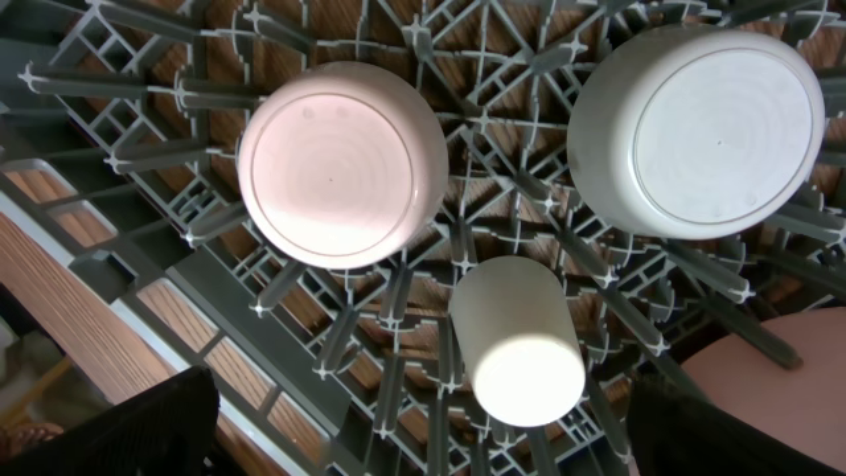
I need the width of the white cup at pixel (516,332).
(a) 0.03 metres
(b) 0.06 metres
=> b
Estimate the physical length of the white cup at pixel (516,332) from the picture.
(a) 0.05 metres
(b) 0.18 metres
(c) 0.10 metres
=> c
